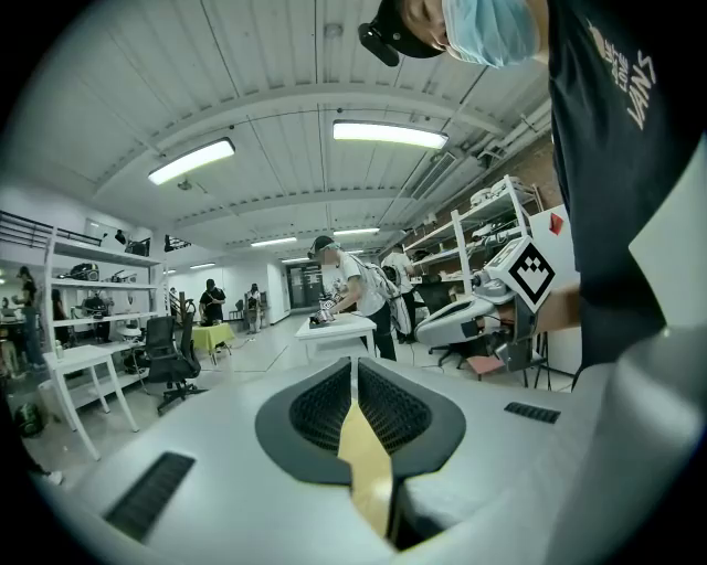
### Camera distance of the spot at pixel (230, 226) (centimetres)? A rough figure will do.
Around 356 cm

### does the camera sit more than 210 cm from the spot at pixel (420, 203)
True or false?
True

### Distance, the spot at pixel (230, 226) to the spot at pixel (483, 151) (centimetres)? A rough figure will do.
Around 531 cm

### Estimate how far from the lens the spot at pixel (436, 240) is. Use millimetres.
Around 3284 mm

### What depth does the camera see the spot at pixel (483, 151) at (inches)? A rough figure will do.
Around 64 in

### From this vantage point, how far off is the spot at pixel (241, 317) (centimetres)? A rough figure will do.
Around 533 cm

